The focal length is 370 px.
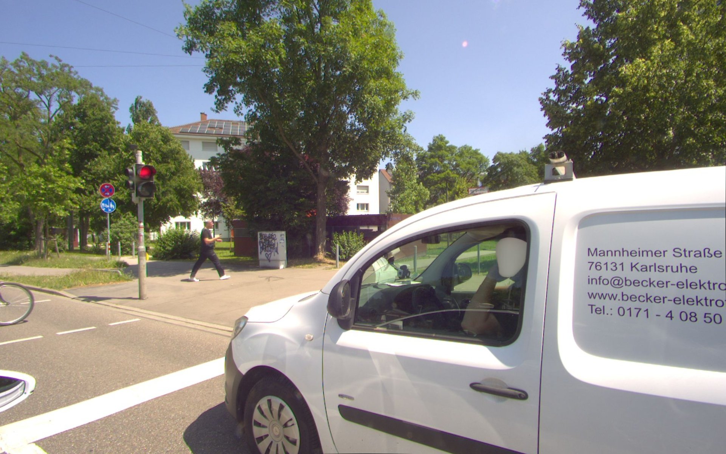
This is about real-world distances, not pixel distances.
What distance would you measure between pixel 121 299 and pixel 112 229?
20945mm

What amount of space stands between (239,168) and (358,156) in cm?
524

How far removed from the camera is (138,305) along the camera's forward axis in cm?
798

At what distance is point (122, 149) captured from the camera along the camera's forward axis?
1217 inches

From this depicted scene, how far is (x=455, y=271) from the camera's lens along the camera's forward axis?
337 cm

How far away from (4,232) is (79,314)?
121 feet

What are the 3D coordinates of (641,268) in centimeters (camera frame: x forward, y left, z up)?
(140, -105, -13)

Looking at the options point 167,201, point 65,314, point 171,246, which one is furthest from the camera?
point 167,201

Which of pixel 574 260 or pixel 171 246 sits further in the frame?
pixel 171 246

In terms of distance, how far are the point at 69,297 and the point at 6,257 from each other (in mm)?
16133

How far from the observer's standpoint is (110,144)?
33766mm

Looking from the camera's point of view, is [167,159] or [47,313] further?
[167,159]

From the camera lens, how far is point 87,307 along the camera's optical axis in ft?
26.3

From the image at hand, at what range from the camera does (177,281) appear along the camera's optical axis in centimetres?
1112

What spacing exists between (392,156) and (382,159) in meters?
2.01

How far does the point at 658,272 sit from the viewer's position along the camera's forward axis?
53.3 inches

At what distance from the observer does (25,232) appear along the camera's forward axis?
111 feet

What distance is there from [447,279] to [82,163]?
3969 centimetres

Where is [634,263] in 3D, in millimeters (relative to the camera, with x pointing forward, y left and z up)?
(1417, -1033, -108)

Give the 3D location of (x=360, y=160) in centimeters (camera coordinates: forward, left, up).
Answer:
(1493, 12, 283)

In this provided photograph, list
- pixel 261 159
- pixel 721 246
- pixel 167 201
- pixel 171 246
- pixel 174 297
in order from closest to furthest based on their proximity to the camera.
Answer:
pixel 721 246 → pixel 174 297 → pixel 261 159 → pixel 171 246 → pixel 167 201

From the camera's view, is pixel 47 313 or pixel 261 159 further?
pixel 261 159

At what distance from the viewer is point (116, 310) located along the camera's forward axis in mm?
7622
